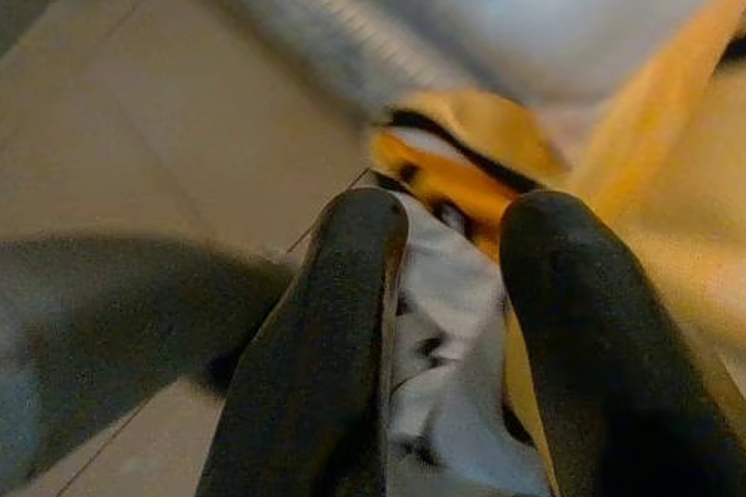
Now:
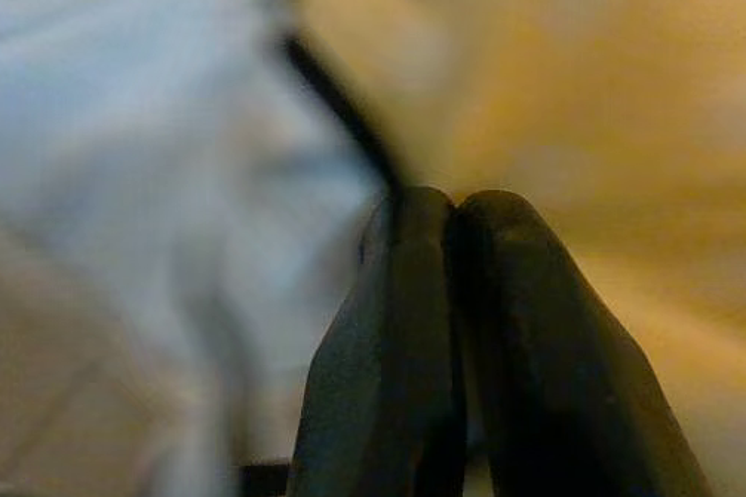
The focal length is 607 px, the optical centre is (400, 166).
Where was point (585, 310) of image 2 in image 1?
on the gripper
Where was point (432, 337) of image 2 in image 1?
on the gripper
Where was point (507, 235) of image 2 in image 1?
on the gripper
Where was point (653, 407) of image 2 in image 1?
on the gripper
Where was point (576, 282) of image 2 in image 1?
on the gripper
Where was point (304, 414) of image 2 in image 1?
on the gripper
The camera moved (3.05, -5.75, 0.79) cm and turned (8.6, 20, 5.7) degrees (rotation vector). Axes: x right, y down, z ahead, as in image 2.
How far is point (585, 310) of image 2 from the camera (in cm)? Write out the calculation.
In image 1: it moves with the camera, so can't triangulate
Estimated depth ≈ 6.5 cm
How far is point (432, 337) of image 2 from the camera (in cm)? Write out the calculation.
In image 1: it moves with the camera, so can't triangulate
Estimated depth ≈ 6.1 cm
